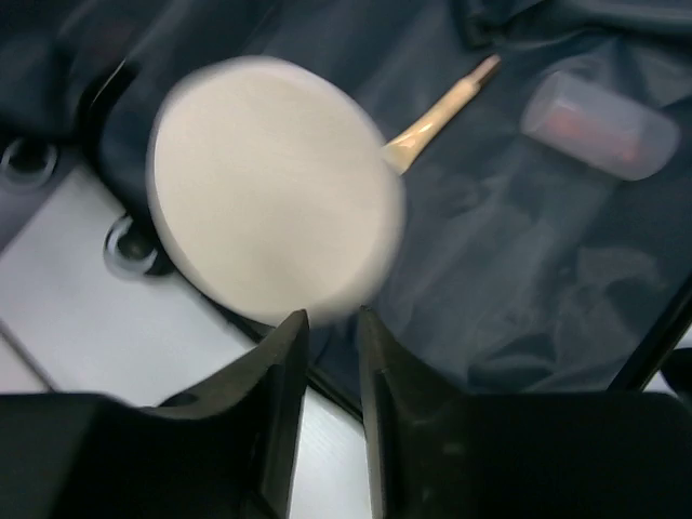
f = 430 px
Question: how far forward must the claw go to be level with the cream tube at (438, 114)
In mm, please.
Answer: 269 mm.

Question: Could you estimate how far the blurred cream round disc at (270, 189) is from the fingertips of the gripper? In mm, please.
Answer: 50 mm.

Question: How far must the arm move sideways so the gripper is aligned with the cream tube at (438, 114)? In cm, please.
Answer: Right by 8.8 cm.

